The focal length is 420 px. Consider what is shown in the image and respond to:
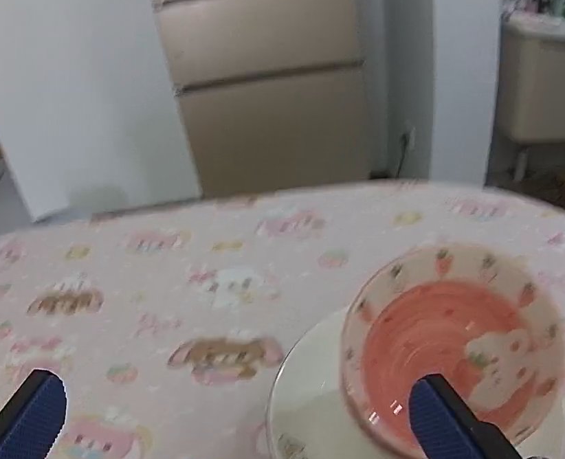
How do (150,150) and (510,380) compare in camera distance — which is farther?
(150,150)

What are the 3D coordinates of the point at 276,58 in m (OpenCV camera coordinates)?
(-0.007, -0.451, 1.049)

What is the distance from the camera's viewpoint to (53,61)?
4.633 ft

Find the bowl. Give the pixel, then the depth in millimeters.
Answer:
(449, 345), 244 millimeters

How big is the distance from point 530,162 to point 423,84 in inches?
39.11

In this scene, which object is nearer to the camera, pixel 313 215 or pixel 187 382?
pixel 187 382

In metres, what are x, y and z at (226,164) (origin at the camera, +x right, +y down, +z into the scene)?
(-0.161, -0.190, 1.216)

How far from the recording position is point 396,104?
1582mm

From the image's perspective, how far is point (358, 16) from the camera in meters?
1.00

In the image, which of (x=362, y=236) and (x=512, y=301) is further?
(x=362, y=236)

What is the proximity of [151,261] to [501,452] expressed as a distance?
445 mm

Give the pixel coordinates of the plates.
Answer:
[318,455]

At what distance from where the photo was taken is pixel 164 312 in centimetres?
39.8

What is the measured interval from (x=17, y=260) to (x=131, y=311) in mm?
235

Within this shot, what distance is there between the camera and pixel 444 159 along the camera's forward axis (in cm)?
137.2

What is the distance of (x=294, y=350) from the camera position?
0.936 ft

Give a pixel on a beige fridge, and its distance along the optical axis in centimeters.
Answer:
(256, 2), 95.6 centimeters

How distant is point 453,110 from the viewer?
1261 mm

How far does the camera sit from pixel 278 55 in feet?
3.43

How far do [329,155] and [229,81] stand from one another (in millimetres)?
366
